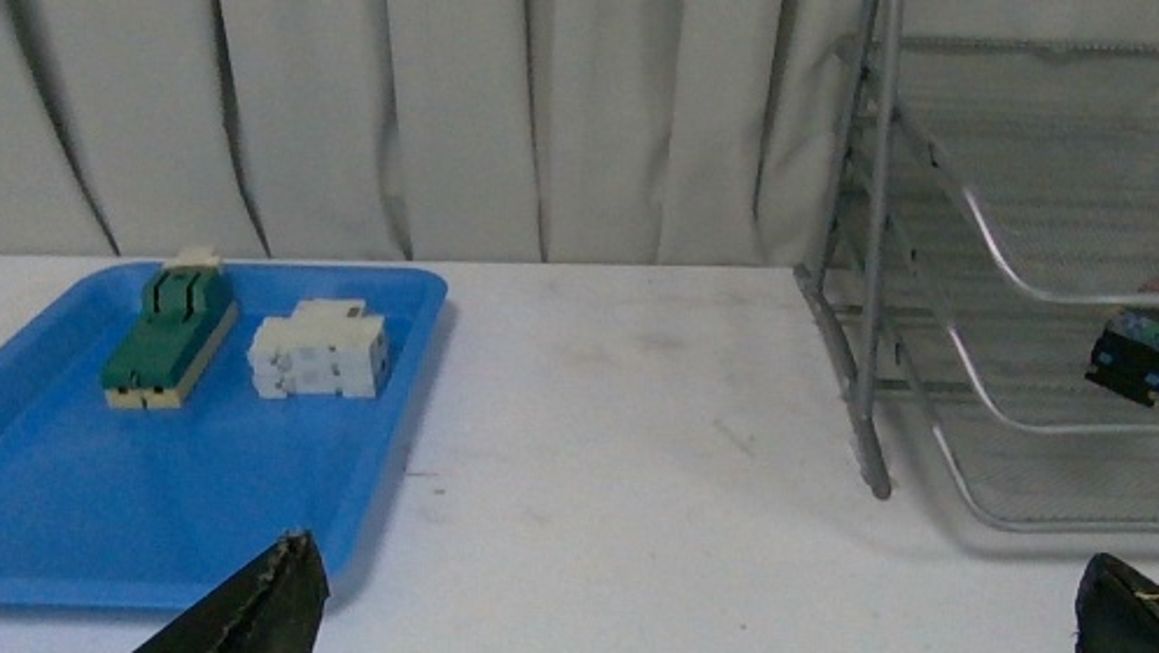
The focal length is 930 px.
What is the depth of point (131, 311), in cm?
67.2
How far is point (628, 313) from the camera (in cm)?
70.3
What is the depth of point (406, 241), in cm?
75.7
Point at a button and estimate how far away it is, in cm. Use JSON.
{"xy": [1150, 343], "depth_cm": 49.0}
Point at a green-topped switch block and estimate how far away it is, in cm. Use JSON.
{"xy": [169, 336], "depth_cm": 59.4}
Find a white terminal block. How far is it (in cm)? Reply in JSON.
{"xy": [318, 350], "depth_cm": 57.6}
